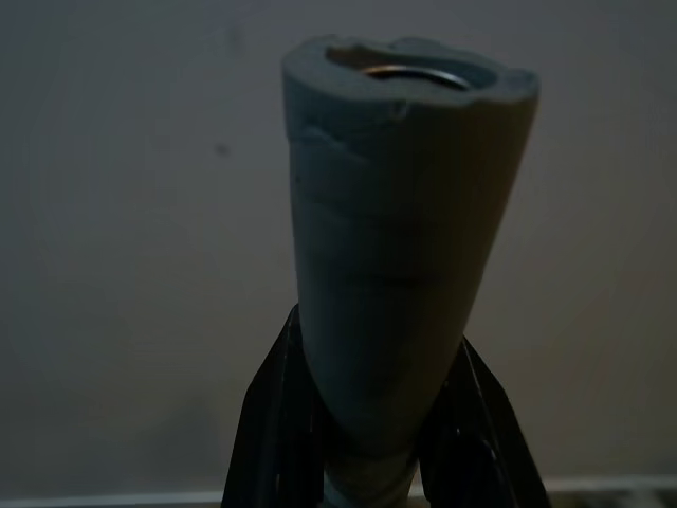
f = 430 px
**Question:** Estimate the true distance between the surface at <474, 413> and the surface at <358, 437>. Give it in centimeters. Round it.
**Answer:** 2 cm.

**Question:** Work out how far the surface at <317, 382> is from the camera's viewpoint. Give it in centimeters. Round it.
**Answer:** 7 cm.

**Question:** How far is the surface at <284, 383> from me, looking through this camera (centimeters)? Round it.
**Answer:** 7 cm.

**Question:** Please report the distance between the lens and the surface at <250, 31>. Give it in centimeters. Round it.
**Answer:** 32 cm.

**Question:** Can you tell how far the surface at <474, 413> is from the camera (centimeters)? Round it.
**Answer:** 7 cm.

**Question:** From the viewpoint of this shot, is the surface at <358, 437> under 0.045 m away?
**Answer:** No.

